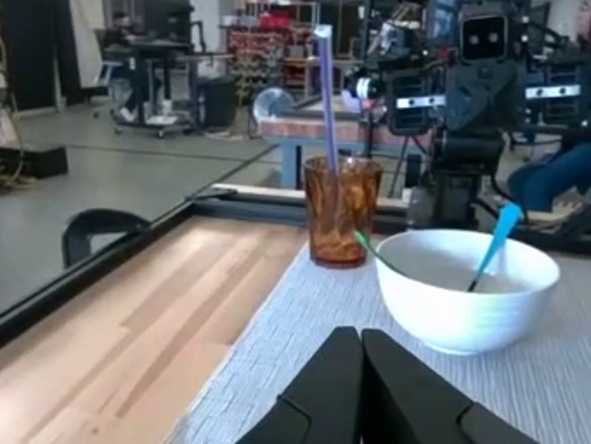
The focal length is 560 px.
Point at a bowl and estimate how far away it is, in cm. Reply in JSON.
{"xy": [463, 323], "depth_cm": 43.8}
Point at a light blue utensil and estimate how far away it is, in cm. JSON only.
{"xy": [510, 212], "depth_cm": 54.6}
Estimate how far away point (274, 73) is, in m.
4.698
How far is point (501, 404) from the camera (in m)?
0.416
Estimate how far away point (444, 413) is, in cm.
7.1
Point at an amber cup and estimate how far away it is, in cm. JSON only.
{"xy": [340, 193], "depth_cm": 63.5}
